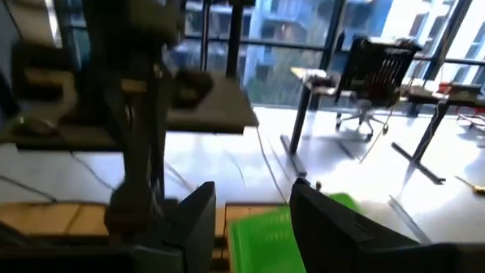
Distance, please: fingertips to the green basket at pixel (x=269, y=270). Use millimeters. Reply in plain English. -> The gap between the jaw tips and the green basket at pixel (x=269, y=270) is about 278mm.
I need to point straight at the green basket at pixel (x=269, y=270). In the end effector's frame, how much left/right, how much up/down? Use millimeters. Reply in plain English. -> The in-plane displacement from the gripper axis to the green basket at pixel (x=269, y=270) amounts to 38mm to the right and 218mm down.
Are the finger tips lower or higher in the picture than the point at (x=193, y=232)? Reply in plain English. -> The finger tips are higher in the picture.
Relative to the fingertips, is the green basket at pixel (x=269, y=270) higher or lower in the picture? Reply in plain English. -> In the picture, the green basket at pixel (x=269, y=270) appears lower than the fingertips.
